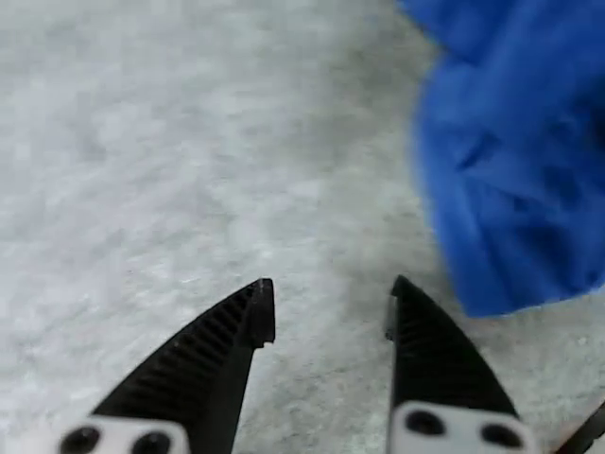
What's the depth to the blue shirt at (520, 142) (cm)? 15 centimeters.
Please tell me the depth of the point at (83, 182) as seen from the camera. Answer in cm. 16 centimeters.
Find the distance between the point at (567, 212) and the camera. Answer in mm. 164 millimeters.
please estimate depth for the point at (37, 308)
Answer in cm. 19 centimeters.
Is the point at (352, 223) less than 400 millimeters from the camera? Yes.
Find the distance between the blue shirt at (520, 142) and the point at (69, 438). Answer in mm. 158 millimeters.
